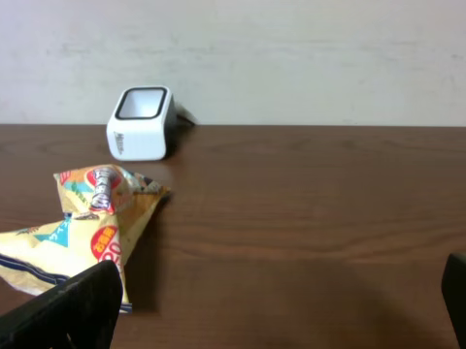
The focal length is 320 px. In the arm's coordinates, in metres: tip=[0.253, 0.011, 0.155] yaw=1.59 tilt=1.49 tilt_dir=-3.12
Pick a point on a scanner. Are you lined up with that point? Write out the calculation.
Scanner: pixel (141, 123)
Going straight down, the gripper lands: below the image
Gap right in the image ≈ -0.210 m
Gap up in the image ≈ 0.383 m
Image right, in the arm's axes = (cos(yaw), sin(yaw)) = (cos(1.59), sin(1.59)) = (-0.019, 1.000)
Image up, in the arm's axes = (-sin(yaw), cos(yaw)) = (-1.000, -0.019)
Move = gap right × image right + gap up × image up = -0.210 × (-0.019, 1.000) + 0.383 × (-1.000, -0.019) = (-0.379, -0.217) m
Target = tip + move = (0.253, 0.011) + (-0.379, -0.217) = (-0.126, -0.206) m
Length of the move = √((-0.379)² + (-0.217)²) = 0.437 m
Lined up (within 0.02 m)? 0.437 ≥ 0.02, so no
